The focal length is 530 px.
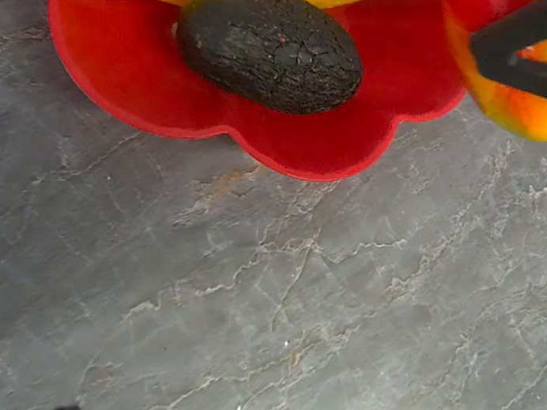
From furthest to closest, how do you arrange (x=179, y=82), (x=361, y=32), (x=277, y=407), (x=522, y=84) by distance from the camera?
(x=361, y=32) > (x=277, y=407) > (x=179, y=82) > (x=522, y=84)

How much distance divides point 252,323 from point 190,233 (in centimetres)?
5.0

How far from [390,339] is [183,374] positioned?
109 millimetres

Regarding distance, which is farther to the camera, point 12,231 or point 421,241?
point 421,241

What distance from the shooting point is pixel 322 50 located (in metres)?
0.251

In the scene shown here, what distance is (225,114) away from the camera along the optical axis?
0.783ft

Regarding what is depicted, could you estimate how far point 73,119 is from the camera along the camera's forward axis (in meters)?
0.258

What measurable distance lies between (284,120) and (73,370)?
0.133 meters

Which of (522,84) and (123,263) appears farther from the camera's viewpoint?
(123,263)

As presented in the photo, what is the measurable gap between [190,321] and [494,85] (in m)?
0.168

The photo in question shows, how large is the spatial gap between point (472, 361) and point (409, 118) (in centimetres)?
14.2

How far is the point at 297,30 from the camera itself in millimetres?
248

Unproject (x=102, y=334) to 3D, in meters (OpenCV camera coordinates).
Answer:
(-0.072, 0.050, 0.249)

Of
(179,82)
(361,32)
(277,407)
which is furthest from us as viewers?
(361,32)

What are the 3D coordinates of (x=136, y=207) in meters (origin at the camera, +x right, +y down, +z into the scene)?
(-0.062, -0.001, 0.261)

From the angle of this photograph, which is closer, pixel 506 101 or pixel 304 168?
pixel 506 101

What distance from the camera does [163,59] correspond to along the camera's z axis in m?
0.252

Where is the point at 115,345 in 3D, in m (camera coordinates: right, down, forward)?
(-0.066, 0.055, 0.249)

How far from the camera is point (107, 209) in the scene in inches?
10.11

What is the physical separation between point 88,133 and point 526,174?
0.272 m

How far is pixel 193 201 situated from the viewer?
0.270 metres

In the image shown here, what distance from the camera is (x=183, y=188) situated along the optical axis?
27.0cm

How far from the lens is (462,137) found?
33.3 centimetres
